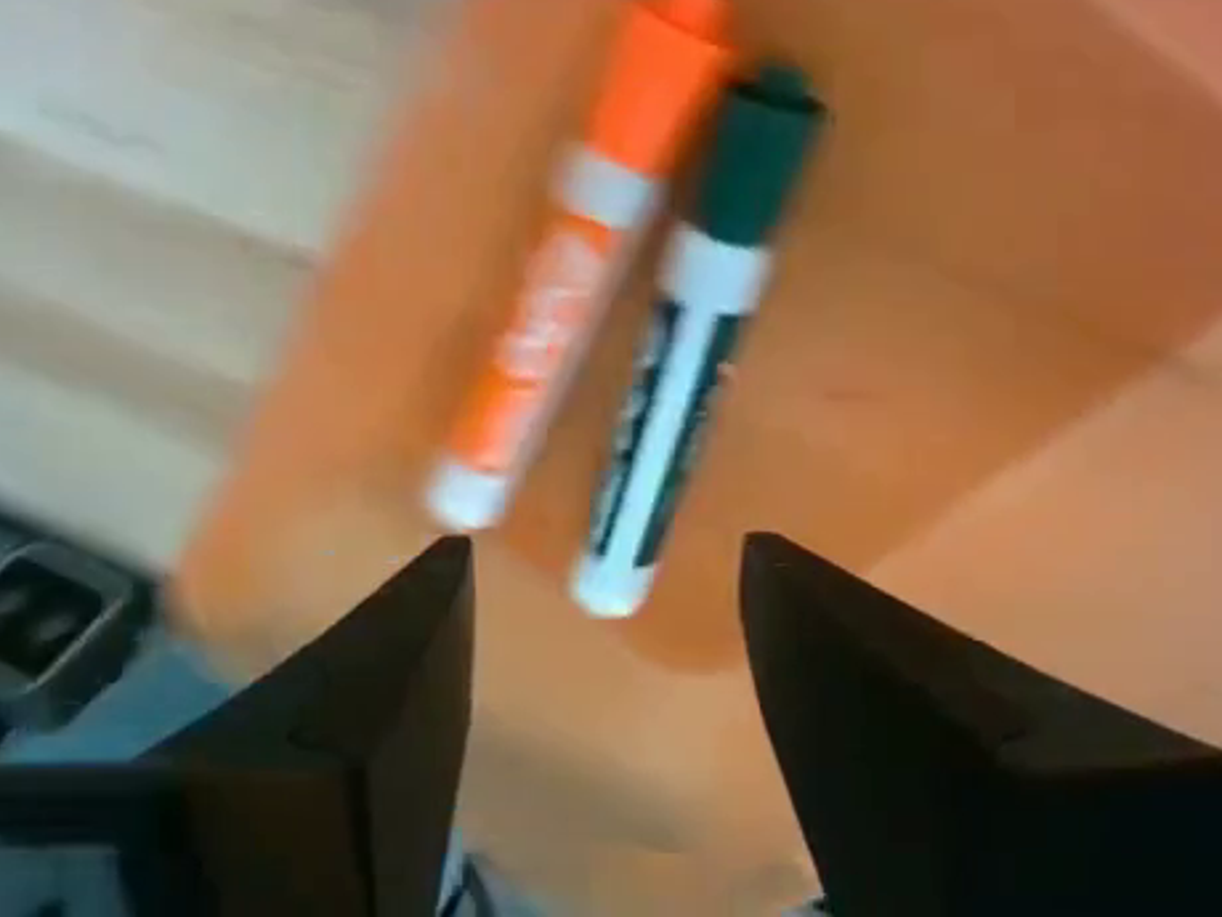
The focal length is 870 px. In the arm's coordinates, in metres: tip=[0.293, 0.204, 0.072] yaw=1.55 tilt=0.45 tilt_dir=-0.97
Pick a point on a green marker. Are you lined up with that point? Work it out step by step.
Green marker: pixel (686, 336)
Spot straight below the gripper: (727, 351)
Error right in the picture ≈ -0.007 m
Error up in the picture ≈ 0.003 m
Picture right, in the arm's axes = (cos(yaw), sin(yaw)) = (cos(1.55), sin(1.55)) = (0.021, 1.000)
Picture up, in the arm's axes = (-sin(yaw), cos(yaw)) = (-1.000, 0.021)
Move = error right × picture right + error up × picture up = -0.007 × (0.021, 1.000) + 0.003 × (-1.000, 0.021) = (-0.003, -0.007) m
Target = tip + move = (0.293, 0.204) + (-0.003, -0.007) = (0.290, 0.197) m
Distance to move = √((-0.003)² + (-0.007)²) = 0.008 m
Lined up (within 0.02 m)? 0.008 < 0.02, so yes
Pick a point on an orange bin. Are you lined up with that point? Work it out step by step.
Orange bin: pixel (973, 280)
Spot straight below the gripper: (727, 351)
Error right in the picture ≈ 0.039 m
Error up in the picture ≈ 0.014 m
Picture right, in the arm's axes = (cos(yaw), sin(yaw)) = (cos(1.55), sin(1.55)) = (0.021, 1.000)
Picture up, in the arm's axes = (-sin(yaw), cos(yaw)) = (-1.000, 0.021)
Move = error right × picture right + error up × picture up = 0.039 × (0.021, 1.000) + 0.014 × (-1.000, 0.021) = (-0.013, 0.039) m
Target = tip + move = (0.293, 0.204) + (-0.013, 0.039) = (0.280, 0.243) m
Distance to move = √((-0.013)² + 0.039²) = 0.041 m
Lined up (within 0.02 m)? 0.041 ≥ 0.02, so no
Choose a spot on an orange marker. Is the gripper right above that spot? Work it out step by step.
Orange marker: pixel (561, 280)
Spot straight below the gripper: (727, 351)
Error right in the picture ≈ -0.031 m
Error up in the picture ≈ 0.009 m
Picture right, in the arm's axes = (cos(yaw), sin(yaw)) = (cos(1.55), sin(1.55)) = (0.021, 1.000)
Picture up, in the arm's axes = (-sin(yaw), cos(yaw)) = (-1.000, 0.021)
Move = error right × picture right + error up × picture up = -0.031 × (0.021, 1.000) + 0.009 × (-1.000, 0.021) = (-0.010, -0.031) m
Target = tip + move = (0.293, 0.204) + (-0.010, -0.031) = (0.283, 0.173) m
Distance to move = √((-0.010)² + (-0.031)²) = 0.033 m
Lined up (within 0.02 m)? 0.033 ≥ 0.02, so no
